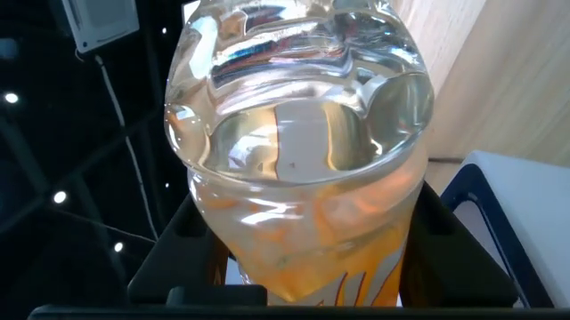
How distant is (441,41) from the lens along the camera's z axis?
38.4 centimetres

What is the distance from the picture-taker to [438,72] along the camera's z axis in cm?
40.4
